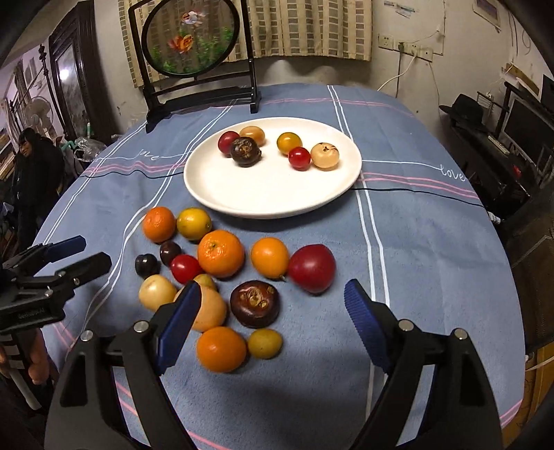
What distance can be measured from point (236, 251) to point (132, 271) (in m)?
0.14

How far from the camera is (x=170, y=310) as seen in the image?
8.1cm

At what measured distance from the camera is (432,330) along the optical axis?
139 mm

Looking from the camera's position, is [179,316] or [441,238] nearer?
[179,316]

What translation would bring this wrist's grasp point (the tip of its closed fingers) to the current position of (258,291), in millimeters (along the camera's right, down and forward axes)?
(-15, 19, 44)

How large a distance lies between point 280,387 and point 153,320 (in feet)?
0.39

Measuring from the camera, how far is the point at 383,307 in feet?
0.27

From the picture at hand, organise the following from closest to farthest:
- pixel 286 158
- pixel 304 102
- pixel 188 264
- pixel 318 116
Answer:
pixel 188 264, pixel 286 158, pixel 318 116, pixel 304 102

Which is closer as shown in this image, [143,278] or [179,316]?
[179,316]

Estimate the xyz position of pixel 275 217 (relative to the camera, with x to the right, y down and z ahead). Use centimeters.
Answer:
(0.1, -0.9, 22.1)

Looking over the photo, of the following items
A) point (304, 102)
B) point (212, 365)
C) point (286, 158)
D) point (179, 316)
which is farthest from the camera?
point (304, 102)

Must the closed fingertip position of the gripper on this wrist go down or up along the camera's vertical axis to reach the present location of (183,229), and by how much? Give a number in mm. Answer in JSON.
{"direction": "up", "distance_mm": 33}

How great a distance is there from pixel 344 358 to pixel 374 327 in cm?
9.8

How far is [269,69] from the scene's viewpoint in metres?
0.95

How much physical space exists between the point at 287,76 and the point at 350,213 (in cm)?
110.1

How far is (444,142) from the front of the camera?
1002 millimetres

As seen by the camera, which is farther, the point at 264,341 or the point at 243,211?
the point at 243,211

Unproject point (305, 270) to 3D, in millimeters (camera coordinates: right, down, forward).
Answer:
(26, 36, 170)

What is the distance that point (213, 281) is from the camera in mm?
188

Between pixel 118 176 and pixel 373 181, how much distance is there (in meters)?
0.48

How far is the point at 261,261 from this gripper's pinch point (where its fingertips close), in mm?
61

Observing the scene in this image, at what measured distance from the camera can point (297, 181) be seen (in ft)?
0.94

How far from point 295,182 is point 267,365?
8.76 inches

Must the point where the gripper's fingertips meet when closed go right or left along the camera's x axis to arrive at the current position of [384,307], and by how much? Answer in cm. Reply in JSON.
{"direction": "right", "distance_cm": 4.8}

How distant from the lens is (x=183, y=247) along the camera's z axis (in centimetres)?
23.3

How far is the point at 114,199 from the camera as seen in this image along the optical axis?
1.020 ft

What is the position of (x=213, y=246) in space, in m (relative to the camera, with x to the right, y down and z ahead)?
(-0.056, 0.019, 0.188)
